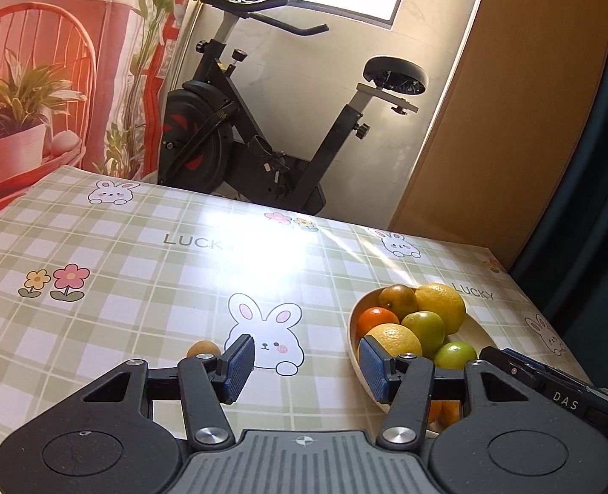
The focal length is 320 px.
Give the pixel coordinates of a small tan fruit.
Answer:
[203,348]

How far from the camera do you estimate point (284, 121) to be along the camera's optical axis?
4.274ft

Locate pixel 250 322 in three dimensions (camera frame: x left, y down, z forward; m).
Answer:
(0.048, 0.068, 0.281)

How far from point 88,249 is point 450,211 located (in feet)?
2.168

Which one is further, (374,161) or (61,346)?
(374,161)

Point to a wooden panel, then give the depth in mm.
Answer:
(503, 128), 521 mm

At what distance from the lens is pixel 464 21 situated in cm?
87.7

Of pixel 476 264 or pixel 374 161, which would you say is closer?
pixel 476 264

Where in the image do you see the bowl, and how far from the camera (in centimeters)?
(351, 324), 28.2 centimeters

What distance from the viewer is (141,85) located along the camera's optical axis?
805mm

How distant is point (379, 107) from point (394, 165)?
269 mm

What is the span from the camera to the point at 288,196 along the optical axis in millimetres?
1108

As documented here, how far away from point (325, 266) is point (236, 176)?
881 millimetres

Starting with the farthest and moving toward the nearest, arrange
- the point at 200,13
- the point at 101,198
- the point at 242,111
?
the point at 200,13 > the point at 242,111 > the point at 101,198

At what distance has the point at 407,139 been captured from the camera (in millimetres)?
1258

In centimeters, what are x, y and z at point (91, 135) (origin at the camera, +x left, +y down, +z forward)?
(49.8, -27.0, 59.5)

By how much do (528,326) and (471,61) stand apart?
50.3cm

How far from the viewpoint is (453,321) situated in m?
0.297

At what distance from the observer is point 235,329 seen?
27.0cm

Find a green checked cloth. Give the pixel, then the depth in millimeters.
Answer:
[141,277], 285 millimeters

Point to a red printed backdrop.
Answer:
[35, 85]

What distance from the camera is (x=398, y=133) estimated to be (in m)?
1.253

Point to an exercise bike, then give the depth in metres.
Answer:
(268, 149), 0.909 metres
